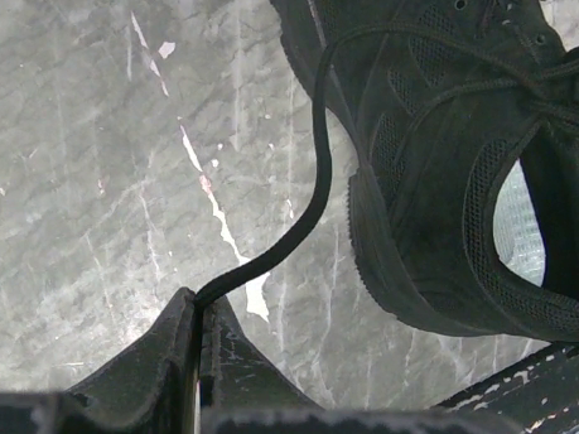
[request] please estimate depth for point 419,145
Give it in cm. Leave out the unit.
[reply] 23
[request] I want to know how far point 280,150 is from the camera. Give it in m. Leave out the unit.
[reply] 0.29
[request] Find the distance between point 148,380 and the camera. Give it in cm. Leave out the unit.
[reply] 8
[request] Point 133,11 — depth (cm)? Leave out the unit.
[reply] 26
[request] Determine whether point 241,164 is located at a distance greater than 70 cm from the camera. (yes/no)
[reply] no
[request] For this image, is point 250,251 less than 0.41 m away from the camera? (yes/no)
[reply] yes
